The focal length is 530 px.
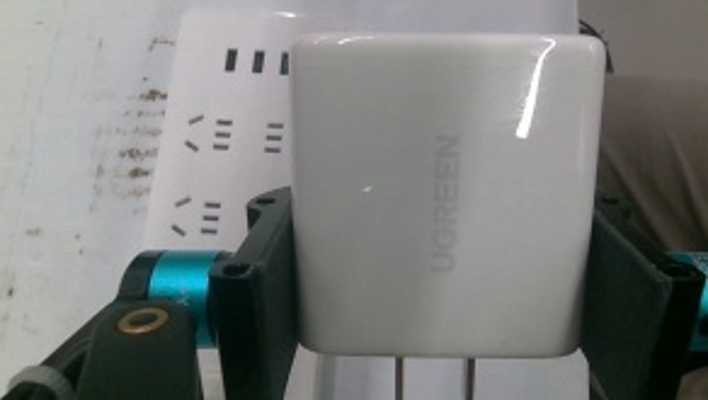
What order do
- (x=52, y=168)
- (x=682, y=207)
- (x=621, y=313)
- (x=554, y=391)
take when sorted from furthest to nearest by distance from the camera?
(x=682, y=207)
(x=52, y=168)
(x=554, y=391)
(x=621, y=313)

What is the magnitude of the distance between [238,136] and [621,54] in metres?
1.043

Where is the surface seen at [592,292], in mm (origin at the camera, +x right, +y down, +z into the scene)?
(41, 16, 87)

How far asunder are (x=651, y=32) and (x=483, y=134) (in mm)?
1206

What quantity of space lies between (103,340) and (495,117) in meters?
0.064

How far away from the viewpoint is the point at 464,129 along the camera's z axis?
8.4cm

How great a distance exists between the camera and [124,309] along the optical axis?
0.074m

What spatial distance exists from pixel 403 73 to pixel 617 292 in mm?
48

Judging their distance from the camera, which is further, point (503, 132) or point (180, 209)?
point (180, 209)

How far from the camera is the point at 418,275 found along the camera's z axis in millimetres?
89

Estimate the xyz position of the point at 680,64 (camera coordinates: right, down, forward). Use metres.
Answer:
(0.673, -0.281, 1.052)

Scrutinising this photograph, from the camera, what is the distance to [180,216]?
0.251m

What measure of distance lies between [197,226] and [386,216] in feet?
0.591

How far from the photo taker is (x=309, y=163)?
0.088 m

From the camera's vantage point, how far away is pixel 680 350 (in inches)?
2.75

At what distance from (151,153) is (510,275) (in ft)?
0.812

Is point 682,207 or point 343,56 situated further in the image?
point 682,207

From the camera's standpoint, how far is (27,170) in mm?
292

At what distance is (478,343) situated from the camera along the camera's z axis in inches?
3.57

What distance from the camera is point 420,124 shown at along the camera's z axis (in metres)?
0.085

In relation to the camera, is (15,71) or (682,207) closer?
(15,71)

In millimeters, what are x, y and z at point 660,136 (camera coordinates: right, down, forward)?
(250, -52, 415)

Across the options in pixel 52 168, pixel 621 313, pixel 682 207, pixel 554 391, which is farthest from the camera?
pixel 682 207
